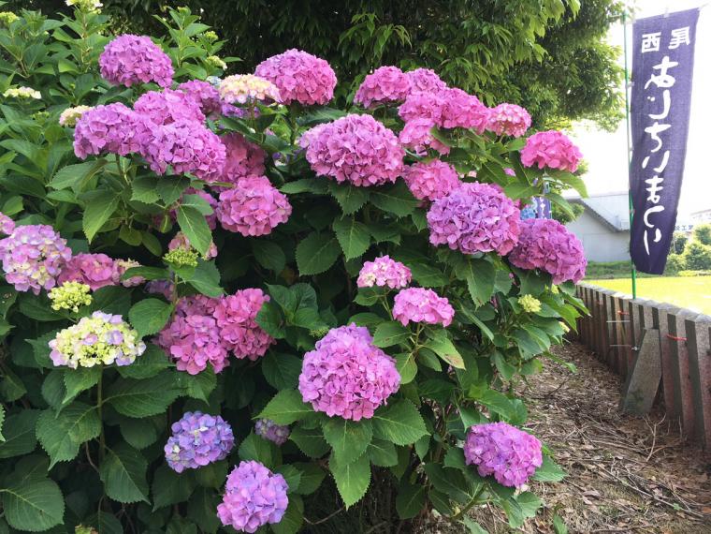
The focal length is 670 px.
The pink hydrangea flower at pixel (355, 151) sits 111.6 cm from the camera.
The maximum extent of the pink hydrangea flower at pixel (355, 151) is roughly 17.1 cm.
